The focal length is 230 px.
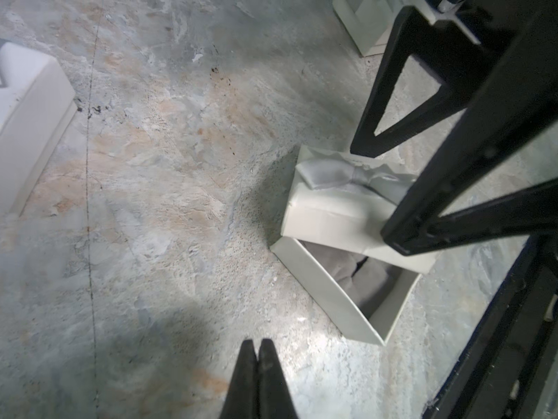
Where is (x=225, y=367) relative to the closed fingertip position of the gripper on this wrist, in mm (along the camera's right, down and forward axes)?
(-19, 27, 29)

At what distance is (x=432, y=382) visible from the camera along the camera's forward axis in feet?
0.540

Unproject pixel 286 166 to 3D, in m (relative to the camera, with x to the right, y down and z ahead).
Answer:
(0.004, -0.030, 0.179)

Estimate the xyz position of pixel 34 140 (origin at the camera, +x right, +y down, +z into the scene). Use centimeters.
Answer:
(-12.4, -3.3, 10.7)

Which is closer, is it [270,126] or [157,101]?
[157,101]

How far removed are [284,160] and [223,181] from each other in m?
0.051

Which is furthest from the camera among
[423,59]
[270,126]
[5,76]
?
[270,126]

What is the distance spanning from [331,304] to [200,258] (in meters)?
0.081

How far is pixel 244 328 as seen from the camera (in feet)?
0.433

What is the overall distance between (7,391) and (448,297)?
10.57 inches

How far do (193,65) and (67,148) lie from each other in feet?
0.345

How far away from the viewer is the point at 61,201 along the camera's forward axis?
0.118 meters

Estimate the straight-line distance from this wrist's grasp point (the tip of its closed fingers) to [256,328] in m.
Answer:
0.043

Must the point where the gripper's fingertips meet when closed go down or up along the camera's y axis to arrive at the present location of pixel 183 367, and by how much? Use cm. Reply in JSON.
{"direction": "down", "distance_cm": 2.4}

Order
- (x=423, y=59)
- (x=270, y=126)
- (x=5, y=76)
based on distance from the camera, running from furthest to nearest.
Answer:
(x=270, y=126) > (x=423, y=59) > (x=5, y=76)

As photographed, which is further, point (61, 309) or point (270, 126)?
point (270, 126)

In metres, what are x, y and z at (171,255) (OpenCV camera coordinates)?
(-0.063, 0.025, 0.130)

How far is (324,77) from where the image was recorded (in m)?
0.228

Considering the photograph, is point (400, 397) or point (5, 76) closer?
point (5, 76)

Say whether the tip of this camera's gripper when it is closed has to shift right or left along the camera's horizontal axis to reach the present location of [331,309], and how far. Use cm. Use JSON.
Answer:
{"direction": "right", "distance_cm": 4.0}

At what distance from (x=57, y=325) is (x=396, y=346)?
197 mm

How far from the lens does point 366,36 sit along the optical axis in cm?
24.6

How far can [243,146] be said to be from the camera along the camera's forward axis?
0.171 metres

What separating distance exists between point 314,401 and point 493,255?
0.203m

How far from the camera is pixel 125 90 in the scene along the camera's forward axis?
0.501 feet

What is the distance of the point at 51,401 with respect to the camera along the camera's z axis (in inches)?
3.66

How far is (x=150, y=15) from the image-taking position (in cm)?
18.1
